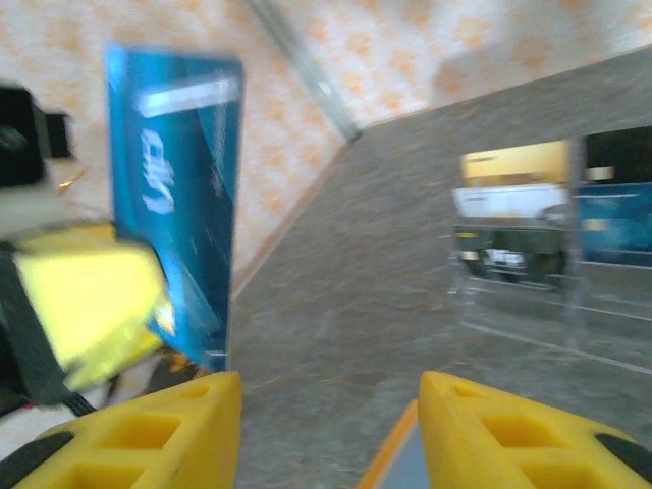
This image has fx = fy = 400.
Operator: What's the distance from the claw tips to the blue card located at x=178, y=205? Give it in inches.
Robot: 2.4
Operator: Project the fingertip-to-stand located at x=549, y=224 vector onto the approach axis: how long is it? Give it in inches.
Robot: 7.9
Operator: Should you shift left or right to be lined up with the stand located at x=549, y=224?
Robot: right
